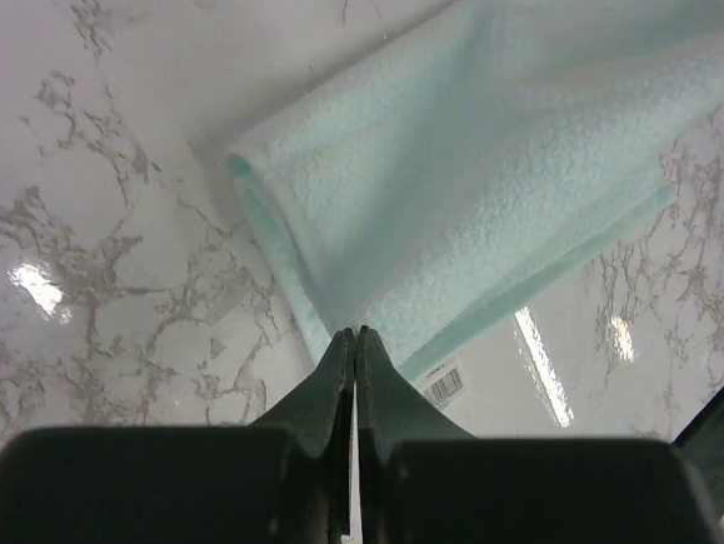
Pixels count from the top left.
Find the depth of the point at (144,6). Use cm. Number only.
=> 16.2
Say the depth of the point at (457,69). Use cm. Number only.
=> 19.9
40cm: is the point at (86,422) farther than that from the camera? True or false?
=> false
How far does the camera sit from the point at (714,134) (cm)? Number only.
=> 31.6
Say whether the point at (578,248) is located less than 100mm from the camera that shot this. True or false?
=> false
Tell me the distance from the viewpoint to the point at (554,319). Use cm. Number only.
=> 28.2
